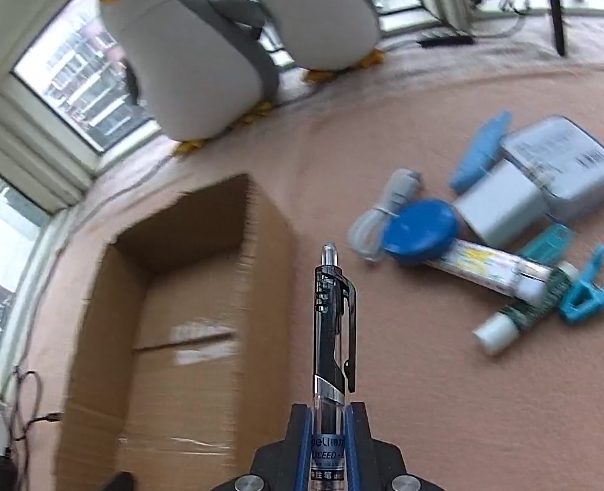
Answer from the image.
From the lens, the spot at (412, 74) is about 14.3 inches away.
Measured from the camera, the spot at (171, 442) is 8.8 inches away.
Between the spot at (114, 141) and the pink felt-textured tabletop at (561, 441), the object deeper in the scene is the spot at (114, 141).
